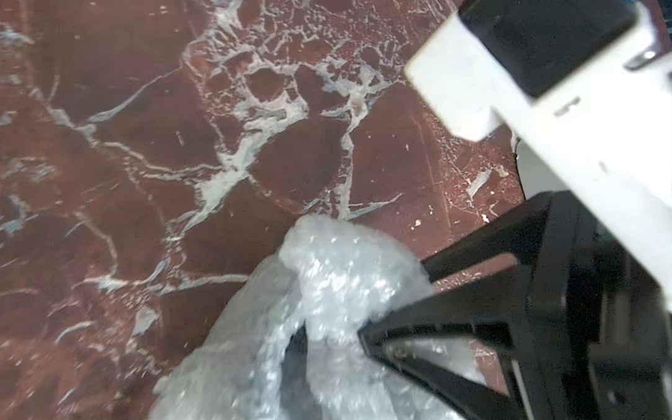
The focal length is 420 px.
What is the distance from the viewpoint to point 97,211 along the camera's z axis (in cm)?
19.6

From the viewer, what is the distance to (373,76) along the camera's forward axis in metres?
0.30

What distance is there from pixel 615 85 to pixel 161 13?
22.1 centimetres

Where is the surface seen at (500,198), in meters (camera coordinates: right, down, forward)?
(0.125, -0.009, 0.353)

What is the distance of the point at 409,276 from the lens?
18.2 cm

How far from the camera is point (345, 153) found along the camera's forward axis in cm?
28.2

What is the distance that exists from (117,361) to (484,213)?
27.3 centimetres

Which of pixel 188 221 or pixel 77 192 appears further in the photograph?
pixel 188 221

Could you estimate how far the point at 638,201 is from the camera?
0.389 feet

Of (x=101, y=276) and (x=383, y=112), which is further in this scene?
(x=383, y=112)

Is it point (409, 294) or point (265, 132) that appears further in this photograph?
point (265, 132)

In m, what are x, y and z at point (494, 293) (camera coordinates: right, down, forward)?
(0.048, 0.024, 0.140)

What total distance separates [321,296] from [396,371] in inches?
1.63

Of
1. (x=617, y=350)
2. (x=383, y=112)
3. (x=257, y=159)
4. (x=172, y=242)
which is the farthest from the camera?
(x=383, y=112)

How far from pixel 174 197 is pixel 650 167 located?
0.19m

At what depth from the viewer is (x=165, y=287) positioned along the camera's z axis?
0.683ft

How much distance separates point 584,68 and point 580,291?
6.0cm

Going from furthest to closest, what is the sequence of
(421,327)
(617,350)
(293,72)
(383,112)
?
(383,112)
(293,72)
(421,327)
(617,350)

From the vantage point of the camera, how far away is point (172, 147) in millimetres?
221

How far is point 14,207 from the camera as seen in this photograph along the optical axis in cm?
17.7

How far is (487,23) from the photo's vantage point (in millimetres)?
111

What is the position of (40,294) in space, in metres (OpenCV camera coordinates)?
(-0.140, 0.038, 0.177)

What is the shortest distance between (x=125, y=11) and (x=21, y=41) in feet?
0.18
